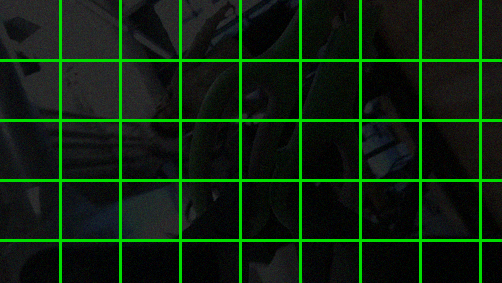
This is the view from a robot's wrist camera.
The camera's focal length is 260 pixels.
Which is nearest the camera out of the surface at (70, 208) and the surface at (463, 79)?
The surface at (463, 79).
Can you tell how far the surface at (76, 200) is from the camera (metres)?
1.54 m.
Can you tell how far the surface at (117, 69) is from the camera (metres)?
3.58 m.
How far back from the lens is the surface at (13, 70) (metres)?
1.69 m.
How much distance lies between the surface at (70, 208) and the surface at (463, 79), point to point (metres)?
1.80 m.
